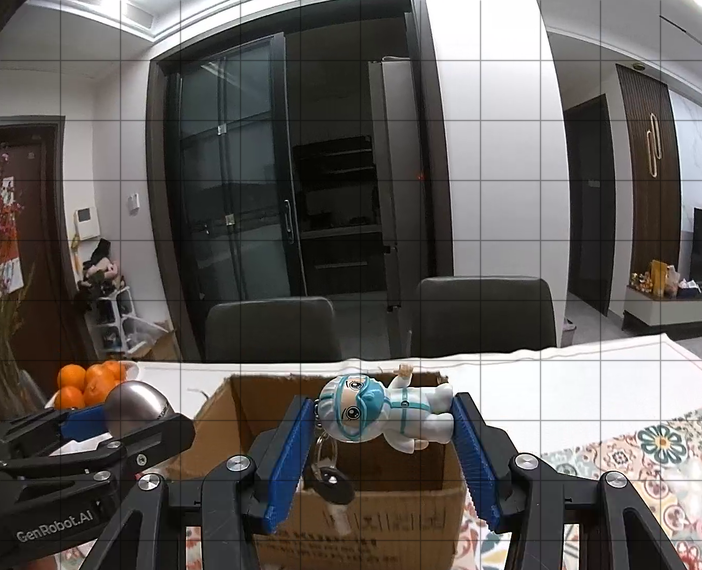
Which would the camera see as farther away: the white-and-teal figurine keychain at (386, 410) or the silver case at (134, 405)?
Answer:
The silver case
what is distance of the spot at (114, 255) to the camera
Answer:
1.61 m
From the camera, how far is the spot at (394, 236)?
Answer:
1.61 m
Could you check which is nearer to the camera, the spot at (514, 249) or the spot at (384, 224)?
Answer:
The spot at (514, 249)
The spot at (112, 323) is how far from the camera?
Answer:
1.49 m
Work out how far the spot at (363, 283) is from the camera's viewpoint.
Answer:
3.37 m
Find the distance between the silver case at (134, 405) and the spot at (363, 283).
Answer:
3.25 m
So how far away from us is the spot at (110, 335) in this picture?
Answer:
1.52 m
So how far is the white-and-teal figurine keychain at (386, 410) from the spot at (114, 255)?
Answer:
2.15 m
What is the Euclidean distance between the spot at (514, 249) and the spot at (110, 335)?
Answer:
2.27 m
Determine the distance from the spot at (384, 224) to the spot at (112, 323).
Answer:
1.66 m
